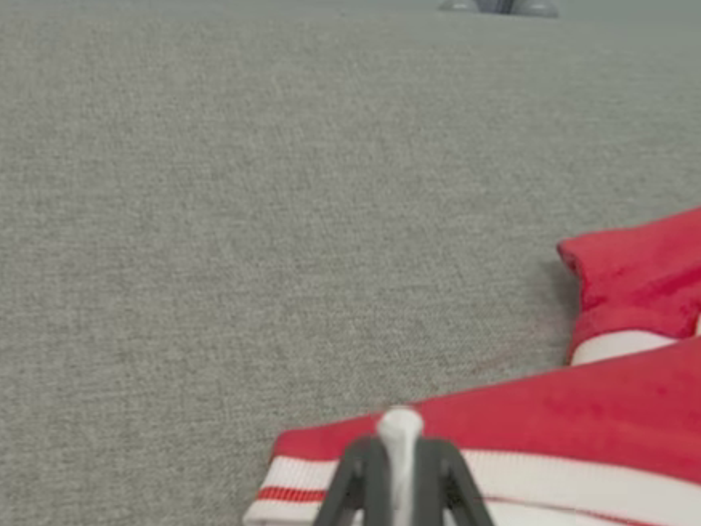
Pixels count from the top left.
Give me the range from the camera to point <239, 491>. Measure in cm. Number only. 15.8
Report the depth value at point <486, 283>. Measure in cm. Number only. 21.2
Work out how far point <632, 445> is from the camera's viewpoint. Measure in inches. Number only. 5.3
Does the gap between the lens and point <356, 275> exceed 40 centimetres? no
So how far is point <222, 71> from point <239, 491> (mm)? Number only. 169
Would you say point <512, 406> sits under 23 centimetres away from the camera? yes
